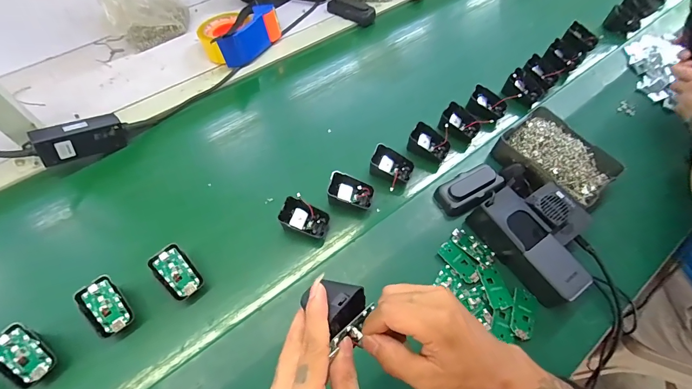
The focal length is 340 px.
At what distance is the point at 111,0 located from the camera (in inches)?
24.21

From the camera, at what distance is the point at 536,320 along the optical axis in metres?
0.443

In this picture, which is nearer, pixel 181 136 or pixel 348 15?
pixel 181 136

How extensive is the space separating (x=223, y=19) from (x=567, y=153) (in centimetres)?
67.1

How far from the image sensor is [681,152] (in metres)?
0.556

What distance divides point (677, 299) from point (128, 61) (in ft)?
3.660

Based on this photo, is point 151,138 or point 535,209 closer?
point 535,209

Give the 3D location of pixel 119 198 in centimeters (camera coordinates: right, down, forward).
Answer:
(-40.6, 0.6, 61.3)

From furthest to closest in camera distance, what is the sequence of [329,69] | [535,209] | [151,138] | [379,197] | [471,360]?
[329,69], [151,138], [379,197], [535,209], [471,360]

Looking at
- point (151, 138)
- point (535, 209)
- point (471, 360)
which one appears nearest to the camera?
point (471, 360)

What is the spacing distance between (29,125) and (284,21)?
1.679ft

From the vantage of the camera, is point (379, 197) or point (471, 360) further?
point (379, 197)

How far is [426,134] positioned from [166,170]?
49.0cm

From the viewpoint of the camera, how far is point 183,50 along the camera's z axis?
725mm

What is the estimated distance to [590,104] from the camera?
693 mm

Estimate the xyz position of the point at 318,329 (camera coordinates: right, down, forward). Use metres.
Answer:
(-0.019, 0.093, 0.236)

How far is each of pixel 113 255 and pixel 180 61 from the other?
40.1 centimetres

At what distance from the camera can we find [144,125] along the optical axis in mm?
589

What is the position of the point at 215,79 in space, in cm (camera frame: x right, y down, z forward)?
(-25.4, -22.5, 66.7)

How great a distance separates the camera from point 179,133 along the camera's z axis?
2.148 ft

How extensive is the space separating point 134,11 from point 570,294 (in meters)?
0.855

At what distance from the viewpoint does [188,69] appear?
68.6 cm

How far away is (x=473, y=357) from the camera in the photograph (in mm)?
246
